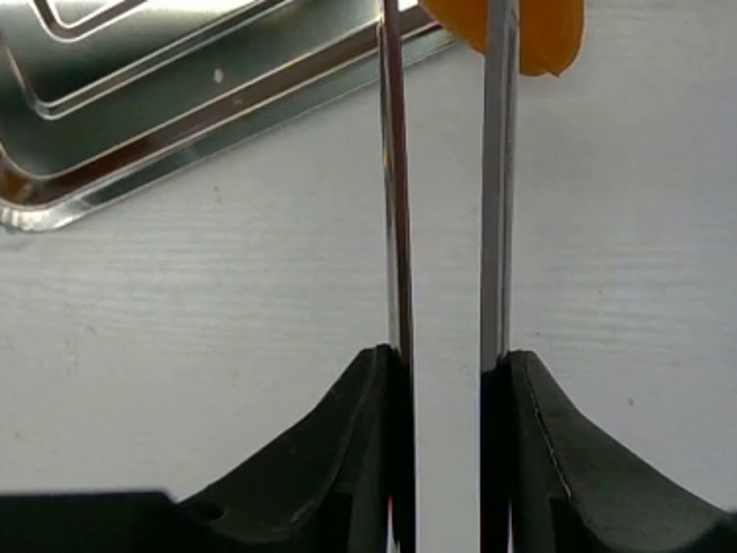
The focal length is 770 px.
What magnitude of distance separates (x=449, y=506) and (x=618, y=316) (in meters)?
0.11

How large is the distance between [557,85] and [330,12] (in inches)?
3.42

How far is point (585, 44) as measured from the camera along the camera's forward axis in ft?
0.86

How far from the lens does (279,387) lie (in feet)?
1.07

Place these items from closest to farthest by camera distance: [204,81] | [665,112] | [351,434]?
[351,434] → [665,112] → [204,81]

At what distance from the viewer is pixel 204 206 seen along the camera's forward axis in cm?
31.2

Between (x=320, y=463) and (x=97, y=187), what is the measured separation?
252 mm

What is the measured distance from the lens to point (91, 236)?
327mm

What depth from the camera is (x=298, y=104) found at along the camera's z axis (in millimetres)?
289

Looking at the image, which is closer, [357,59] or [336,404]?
[336,404]

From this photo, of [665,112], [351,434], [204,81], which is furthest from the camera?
[204,81]

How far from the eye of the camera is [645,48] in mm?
258

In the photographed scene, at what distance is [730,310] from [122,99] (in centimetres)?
24.6

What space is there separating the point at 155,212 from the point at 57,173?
43 millimetres

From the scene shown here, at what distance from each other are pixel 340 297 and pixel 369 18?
10.7cm

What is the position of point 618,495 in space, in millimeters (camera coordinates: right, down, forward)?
(27, 24, 82)

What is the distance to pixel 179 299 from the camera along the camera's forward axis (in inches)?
12.84

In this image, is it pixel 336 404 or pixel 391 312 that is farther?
pixel 391 312

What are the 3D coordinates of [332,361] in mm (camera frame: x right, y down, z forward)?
(-14, 34, 319)

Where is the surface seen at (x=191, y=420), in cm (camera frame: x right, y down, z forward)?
(-7.4, 6.1, 34.1)

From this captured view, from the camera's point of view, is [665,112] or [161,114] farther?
[161,114]

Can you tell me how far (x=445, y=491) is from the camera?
1.062 ft

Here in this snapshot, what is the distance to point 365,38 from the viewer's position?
0.28 meters
